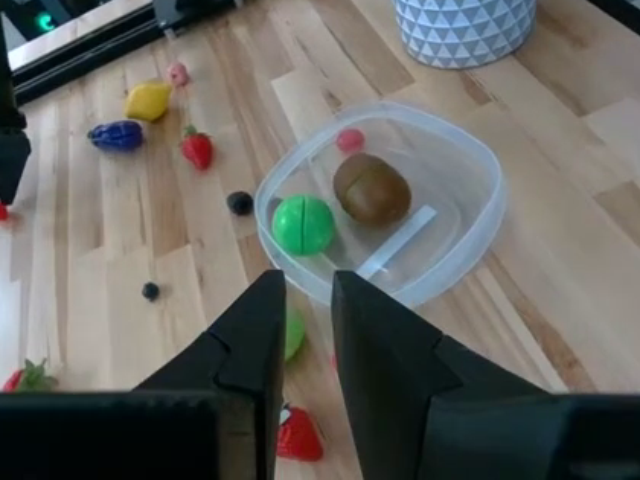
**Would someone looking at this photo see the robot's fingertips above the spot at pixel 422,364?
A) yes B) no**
A) yes

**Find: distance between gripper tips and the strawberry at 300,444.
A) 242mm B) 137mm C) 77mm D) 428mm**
A) 242mm

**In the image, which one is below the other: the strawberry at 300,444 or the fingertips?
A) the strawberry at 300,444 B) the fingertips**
A) the strawberry at 300,444

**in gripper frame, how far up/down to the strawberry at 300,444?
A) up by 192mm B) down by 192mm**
B) down by 192mm

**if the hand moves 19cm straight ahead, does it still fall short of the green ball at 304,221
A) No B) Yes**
B) Yes

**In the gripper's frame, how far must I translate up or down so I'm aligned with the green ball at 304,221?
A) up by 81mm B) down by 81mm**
B) down by 81mm

